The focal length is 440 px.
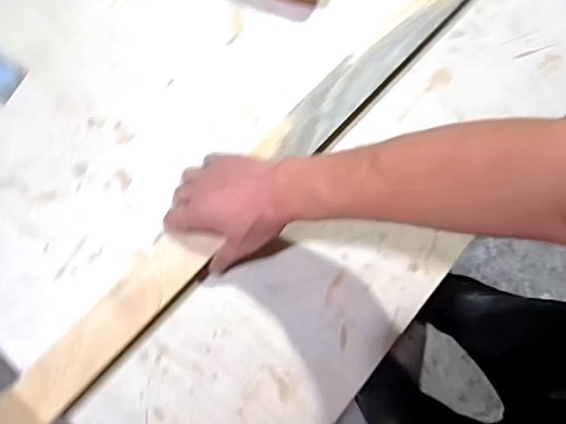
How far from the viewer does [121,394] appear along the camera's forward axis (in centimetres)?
47.3

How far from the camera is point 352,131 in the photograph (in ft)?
1.727

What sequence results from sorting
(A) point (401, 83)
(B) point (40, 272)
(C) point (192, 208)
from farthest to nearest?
(A) point (401, 83)
(B) point (40, 272)
(C) point (192, 208)

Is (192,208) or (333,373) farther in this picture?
(333,373)

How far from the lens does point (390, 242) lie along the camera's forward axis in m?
0.527

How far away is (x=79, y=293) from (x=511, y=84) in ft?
1.862

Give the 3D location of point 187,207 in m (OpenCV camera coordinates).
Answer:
(-0.095, -0.006, 0.435)

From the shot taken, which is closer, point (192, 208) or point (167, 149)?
point (192, 208)

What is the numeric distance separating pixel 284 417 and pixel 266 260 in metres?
0.158

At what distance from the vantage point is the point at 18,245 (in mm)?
478

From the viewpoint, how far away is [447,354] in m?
1.287

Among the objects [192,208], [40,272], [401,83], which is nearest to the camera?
[192,208]

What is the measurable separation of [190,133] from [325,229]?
0.631 feet

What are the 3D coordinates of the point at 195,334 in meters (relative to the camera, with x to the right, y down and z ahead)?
(-0.096, 0.130, 0.491)

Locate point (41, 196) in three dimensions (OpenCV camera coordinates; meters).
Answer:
(-0.278, -0.018, 0.487)

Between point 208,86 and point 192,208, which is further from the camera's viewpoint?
point 208,86

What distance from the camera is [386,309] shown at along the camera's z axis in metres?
0.516

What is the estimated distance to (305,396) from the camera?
0.496 metres

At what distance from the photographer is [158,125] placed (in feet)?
1.662

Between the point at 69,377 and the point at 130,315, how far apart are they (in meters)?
0.079

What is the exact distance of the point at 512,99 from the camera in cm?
55.5

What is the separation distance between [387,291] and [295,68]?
11.07 inches

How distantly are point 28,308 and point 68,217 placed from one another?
104mm
